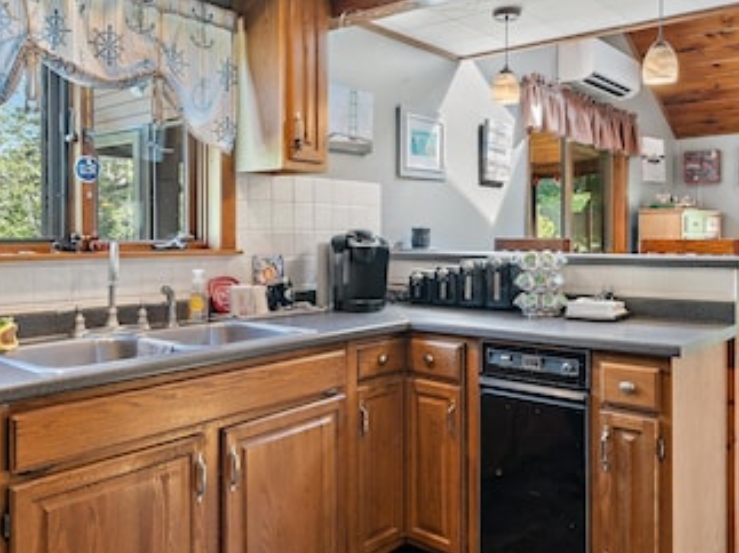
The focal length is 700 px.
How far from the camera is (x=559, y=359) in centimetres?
210

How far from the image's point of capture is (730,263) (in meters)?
2.28

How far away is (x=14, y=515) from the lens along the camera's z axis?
1.52 m

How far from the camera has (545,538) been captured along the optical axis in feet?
7.06

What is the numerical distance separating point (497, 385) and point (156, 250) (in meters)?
1.30

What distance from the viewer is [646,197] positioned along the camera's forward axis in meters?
6.51

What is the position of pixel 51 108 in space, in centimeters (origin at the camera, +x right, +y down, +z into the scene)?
(-106, -56, 236)

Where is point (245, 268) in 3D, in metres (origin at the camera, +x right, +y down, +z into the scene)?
(-0.49, -0.04, 2.83)

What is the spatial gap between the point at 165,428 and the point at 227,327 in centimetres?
74

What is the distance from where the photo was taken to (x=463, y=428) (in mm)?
2349

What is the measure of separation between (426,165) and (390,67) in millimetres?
577

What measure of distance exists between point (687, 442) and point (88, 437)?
1584mm

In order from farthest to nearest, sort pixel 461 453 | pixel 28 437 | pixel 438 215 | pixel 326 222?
pixel 438 215
pixel 326 222
pixel 461 453
pixel 28 437

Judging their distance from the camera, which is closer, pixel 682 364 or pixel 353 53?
pixel 682 364

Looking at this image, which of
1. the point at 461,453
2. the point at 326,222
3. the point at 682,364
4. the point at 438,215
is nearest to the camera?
the point at 682,364

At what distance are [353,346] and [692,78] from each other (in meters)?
5.32

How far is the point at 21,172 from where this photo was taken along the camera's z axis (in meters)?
2.30

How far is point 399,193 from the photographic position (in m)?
3.71

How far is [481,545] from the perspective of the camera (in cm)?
232

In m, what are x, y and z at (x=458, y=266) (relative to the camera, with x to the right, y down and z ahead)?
(0.38, -0.05, 2.91)

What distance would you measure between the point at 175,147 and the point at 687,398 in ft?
6.60

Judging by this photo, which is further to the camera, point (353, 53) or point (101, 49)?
point (353, 53)
